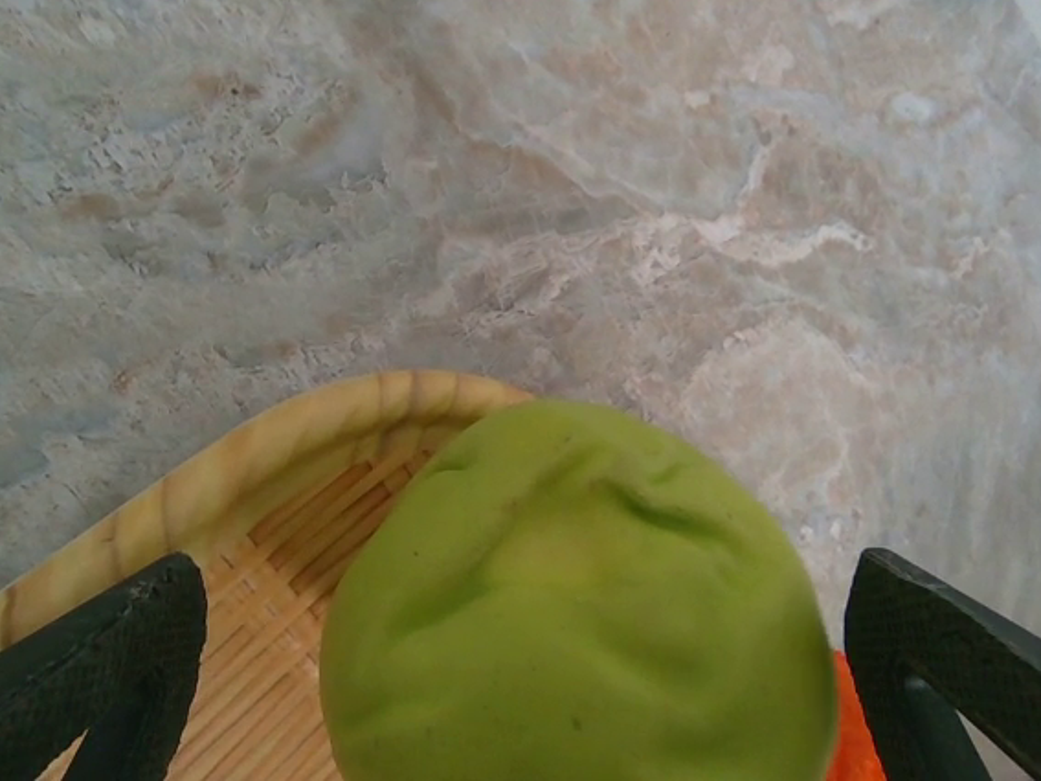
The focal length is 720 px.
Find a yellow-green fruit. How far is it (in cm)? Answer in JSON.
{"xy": [573, 607], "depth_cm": 8.5}
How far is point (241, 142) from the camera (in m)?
0.138
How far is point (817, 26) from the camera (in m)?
0.252
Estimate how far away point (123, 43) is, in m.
0.128
